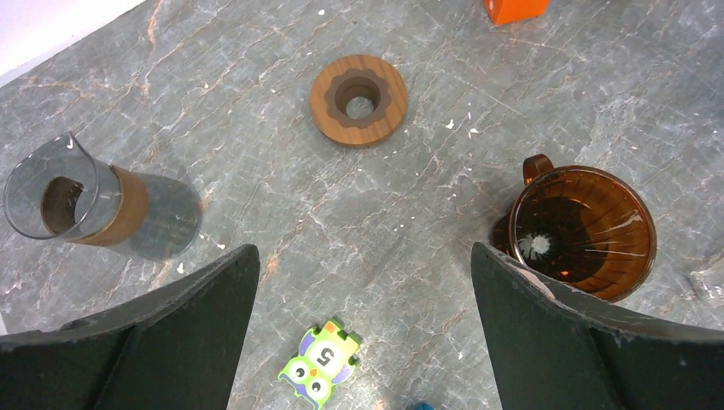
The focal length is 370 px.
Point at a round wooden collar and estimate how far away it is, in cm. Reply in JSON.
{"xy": [360, 76], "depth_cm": 37.7}
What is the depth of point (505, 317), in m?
0.111
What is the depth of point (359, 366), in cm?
34.3
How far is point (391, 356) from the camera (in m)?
0.342
